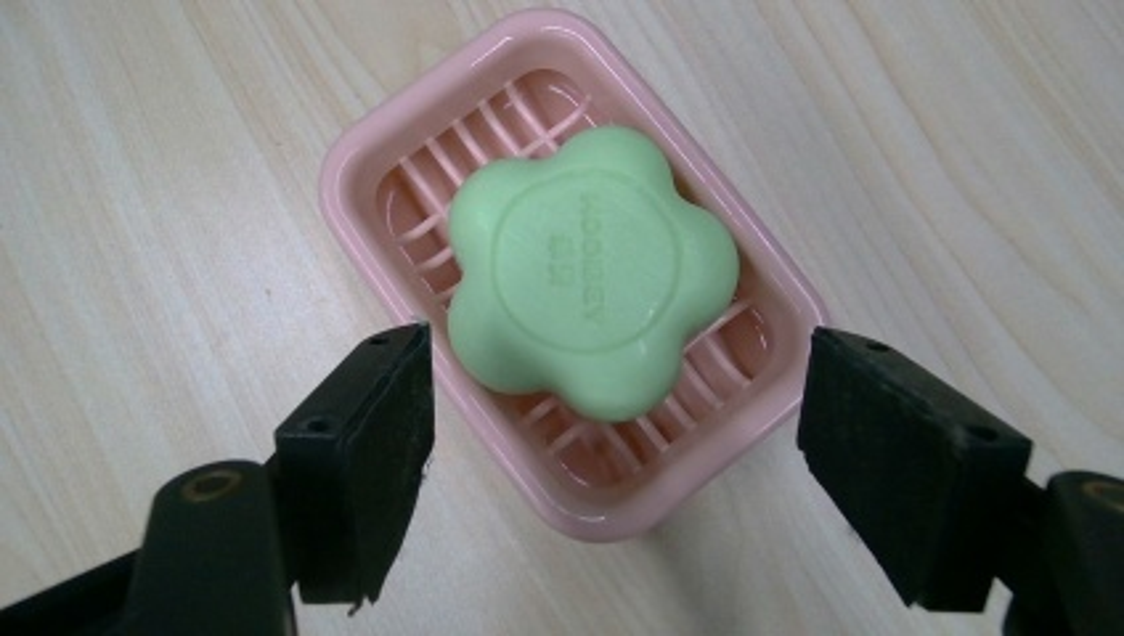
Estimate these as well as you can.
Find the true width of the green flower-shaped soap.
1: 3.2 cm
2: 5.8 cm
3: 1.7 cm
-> 2
